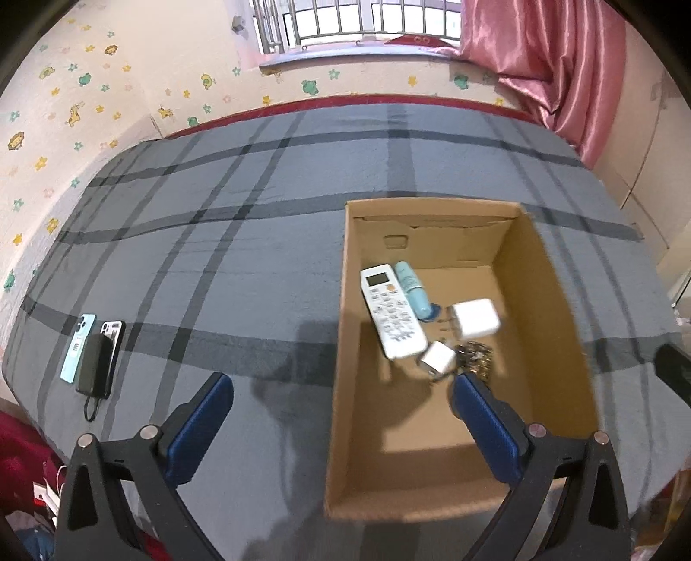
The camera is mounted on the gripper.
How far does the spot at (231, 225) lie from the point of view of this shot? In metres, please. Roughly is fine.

0.47 m

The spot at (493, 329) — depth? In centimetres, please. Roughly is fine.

27 cm

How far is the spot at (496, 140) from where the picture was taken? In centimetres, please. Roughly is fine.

56 cm

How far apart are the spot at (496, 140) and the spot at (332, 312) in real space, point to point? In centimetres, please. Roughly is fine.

68 cm

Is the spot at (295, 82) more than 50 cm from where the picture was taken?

Yes

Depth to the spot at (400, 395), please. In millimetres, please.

271 mm

